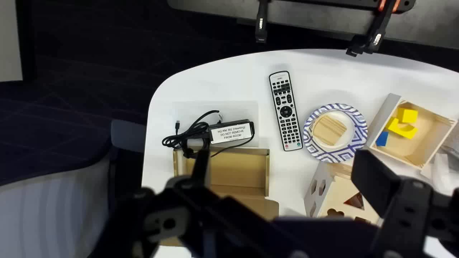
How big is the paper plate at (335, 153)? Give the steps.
Physical size ≈ 15.2 cm
Edge pixels: (335, 103), (335, 162)
Size in pixels = 162 − 103 = 59 px
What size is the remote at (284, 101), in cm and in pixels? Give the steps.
Physical size ≈ 20.7 cm
Edge pixels: (278, 72), (294, 150)
Size in pixels = √((294 − 278)² + (150 − 72)²) = 80 px
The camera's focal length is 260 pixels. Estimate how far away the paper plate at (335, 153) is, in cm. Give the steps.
Distance = focal length × physical size / size in pixels = 260 × 15.2 / 59 = 67.0 cm
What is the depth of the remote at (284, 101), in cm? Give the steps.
Distance = focal length × physical size / size in pixels = 260 × 20.7 / 80 = 67.3 cm
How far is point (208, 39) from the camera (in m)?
1.389
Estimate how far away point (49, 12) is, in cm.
149.8
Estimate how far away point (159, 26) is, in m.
1.416
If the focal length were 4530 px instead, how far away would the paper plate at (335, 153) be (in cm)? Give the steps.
Distance = focal length × physical size / size in pixels = 4530 × 15.2 / 59 = 1167.1 cm
